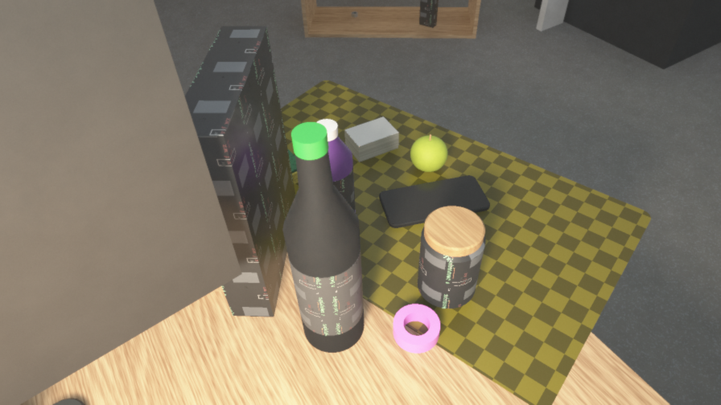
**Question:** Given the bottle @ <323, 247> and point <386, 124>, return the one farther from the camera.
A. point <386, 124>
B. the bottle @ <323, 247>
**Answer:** A

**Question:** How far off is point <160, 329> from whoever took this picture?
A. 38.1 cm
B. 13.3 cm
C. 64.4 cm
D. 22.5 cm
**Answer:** C

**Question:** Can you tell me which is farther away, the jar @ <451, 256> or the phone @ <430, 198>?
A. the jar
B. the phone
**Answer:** B

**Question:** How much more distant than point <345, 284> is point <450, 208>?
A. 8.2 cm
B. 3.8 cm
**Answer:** A

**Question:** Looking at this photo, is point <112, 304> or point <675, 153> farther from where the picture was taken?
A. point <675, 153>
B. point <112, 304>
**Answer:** A

